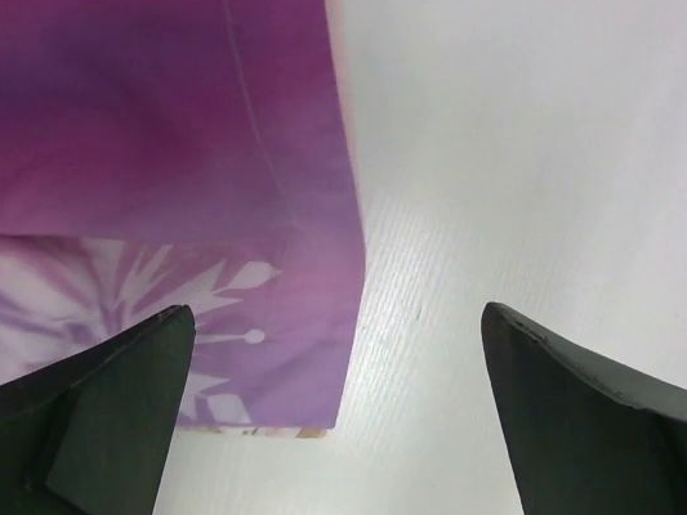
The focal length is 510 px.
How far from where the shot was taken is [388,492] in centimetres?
31.1

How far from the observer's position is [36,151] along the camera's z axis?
0.647 ft

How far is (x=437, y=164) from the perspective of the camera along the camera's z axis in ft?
0.889

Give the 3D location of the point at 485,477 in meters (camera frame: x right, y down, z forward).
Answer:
(0.091, 0.141, 0.325)

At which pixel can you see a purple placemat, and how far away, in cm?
(170, 135), 22.7 cm

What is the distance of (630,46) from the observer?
0.286 m

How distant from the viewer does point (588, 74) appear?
0.283 m

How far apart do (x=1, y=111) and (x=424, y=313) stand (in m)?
0.224

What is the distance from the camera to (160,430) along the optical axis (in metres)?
0.123

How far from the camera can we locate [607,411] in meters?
0.081

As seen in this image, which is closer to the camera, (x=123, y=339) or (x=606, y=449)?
(x=606, y=449)

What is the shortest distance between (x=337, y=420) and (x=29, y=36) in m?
0.243

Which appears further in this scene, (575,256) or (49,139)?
(575,256)

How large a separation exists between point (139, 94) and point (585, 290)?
274 mm

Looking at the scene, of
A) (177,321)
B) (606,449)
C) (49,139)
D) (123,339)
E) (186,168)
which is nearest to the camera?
(606,449)

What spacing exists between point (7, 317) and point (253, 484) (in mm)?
158

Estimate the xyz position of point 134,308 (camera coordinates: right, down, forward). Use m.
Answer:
(-0.103, 0.025, 0.246)

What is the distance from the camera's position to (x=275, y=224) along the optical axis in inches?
9.99
